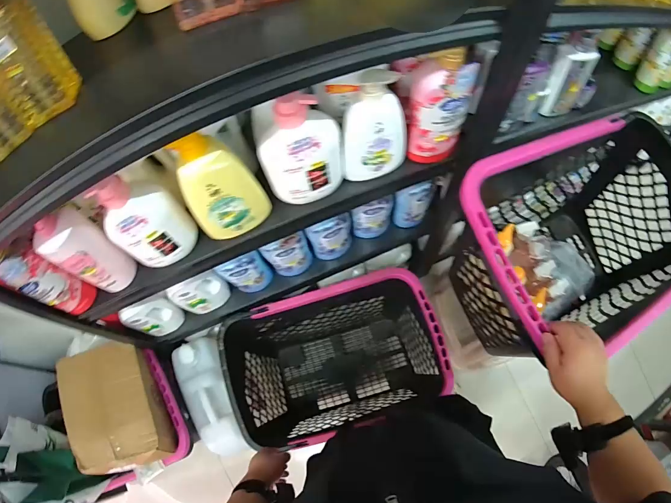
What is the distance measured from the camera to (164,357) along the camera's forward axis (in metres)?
0.966

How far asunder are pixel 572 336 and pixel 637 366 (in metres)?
1.276

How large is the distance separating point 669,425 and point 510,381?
2.460ft

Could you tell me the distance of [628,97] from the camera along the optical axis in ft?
2.358

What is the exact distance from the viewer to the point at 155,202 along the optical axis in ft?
1.639

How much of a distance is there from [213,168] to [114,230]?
0.184 m

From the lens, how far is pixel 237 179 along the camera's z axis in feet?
1.685

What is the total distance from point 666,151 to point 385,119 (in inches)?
25.71

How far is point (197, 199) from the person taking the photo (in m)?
0.504

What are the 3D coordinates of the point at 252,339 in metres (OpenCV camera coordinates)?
(-0.251, 0.260, 1.078)

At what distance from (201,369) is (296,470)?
1.340 feet

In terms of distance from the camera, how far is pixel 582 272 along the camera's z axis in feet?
2.873

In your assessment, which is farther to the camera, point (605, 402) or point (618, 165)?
point (618, 165)

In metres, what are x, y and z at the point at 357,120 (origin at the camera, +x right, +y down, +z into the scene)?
(0.029, -0.190, 0.520)

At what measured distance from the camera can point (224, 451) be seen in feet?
2.783

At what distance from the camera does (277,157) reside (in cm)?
51.7

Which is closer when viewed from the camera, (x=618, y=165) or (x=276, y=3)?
(x=276, y=3)

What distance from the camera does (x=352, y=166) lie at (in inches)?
24.00

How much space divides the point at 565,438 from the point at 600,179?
26.43 inches

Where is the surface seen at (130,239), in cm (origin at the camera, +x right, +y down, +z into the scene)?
(-30.7, -1.5, 49.6)
